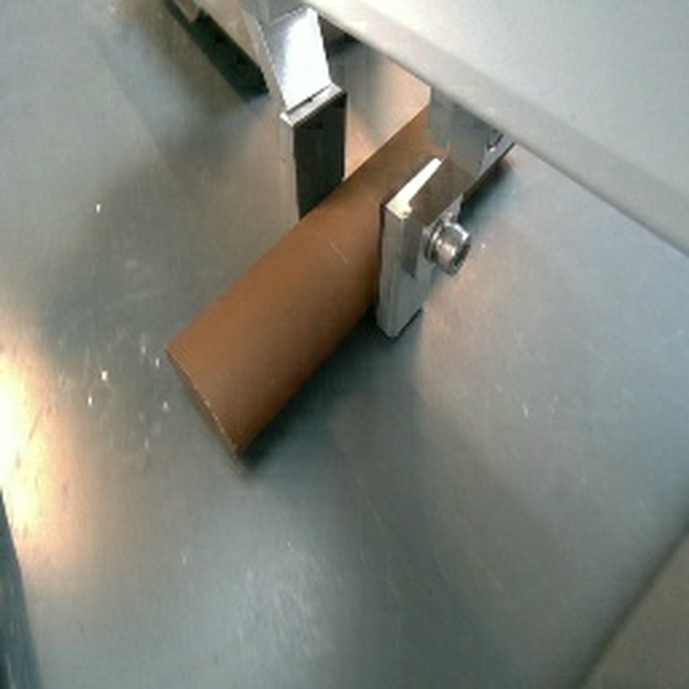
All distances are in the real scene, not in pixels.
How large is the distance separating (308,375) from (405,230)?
0.140 feet

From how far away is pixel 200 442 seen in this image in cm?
12.8

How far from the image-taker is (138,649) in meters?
0.104

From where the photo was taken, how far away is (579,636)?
103mm

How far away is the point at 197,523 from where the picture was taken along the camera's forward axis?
117 mm

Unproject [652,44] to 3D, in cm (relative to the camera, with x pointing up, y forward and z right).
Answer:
(2.8, 5.2, 3.9)

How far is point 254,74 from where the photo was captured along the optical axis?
0.213m

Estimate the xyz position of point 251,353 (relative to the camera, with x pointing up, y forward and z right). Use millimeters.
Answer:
(-2, 122, -25)

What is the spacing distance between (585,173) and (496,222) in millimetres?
107

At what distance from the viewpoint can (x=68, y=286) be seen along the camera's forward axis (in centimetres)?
15.5

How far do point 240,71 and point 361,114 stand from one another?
0.223 ft

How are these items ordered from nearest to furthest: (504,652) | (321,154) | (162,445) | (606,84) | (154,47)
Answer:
(606,84) → (504,652) → (162,445) → (321,154) → (154,47)

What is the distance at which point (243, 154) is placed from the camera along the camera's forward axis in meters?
0.185

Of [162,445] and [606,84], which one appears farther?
[162,445]

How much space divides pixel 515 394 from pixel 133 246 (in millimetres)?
145

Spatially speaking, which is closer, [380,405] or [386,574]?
[386,574]

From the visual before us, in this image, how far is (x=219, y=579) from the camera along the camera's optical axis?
0.111 metres

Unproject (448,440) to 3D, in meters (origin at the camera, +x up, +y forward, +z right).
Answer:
(-0.022, 0.126, 0.033)

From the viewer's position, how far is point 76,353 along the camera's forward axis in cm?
14.2

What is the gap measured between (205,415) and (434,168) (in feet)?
0.285

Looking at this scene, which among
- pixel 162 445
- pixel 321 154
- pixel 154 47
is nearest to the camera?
pixel 162 445

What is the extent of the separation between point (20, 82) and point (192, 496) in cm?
20.3
